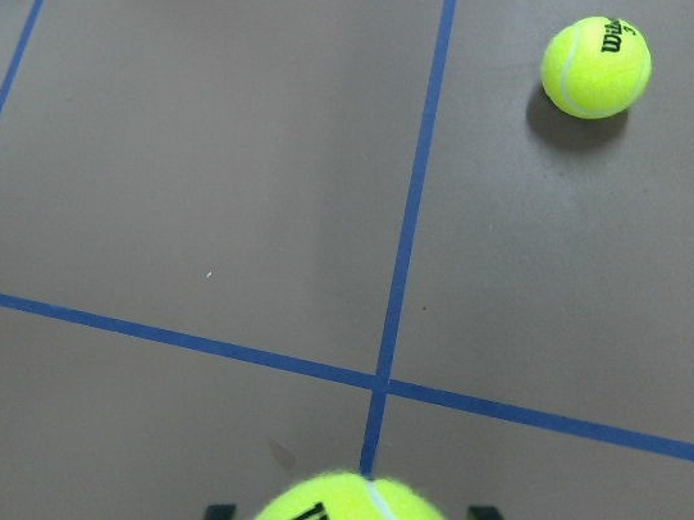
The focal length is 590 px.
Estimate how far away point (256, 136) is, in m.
0.492
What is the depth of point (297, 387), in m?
0.422
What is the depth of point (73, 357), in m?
0.466
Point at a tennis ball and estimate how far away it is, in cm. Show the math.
Location: (596, 72)
Edges: (596, 17), (596, 118)
Size in pixels = 118 - 17 = 101 px
True size ~ 6.7 cm
Depth = focal length * true size / size in pixels = 590 * 6.7 / 101 = 39.1 cm
